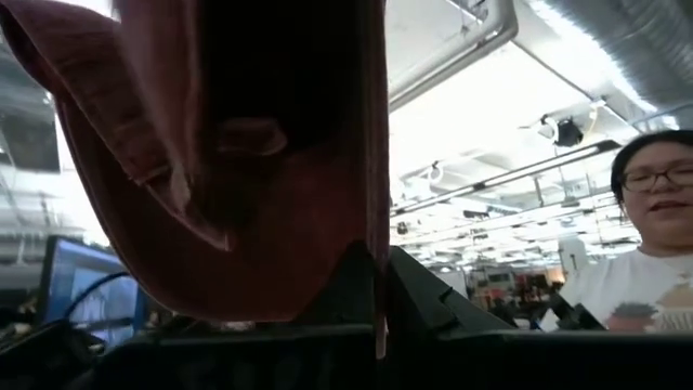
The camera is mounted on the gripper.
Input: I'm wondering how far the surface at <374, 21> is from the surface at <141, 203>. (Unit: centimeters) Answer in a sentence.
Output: The Euclidean distance from the surface at <141, 203> to the surface at <374, 21> measures 13.3 centimeters.
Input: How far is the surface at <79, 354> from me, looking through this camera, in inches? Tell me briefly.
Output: The surface at <79, 354> is at a depth of 9.1 inches.
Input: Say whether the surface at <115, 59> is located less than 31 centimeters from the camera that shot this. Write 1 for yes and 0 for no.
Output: 1
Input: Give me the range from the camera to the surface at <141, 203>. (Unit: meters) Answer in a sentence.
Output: In camera coordinates, the surface at <141, 203> has a depth of 0.158 meters.
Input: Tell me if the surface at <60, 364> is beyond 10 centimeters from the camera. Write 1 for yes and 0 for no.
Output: 1
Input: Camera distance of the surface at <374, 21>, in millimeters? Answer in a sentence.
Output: In camera coordinates, the surface at <374, 21> has a depth of 80 millimeters.
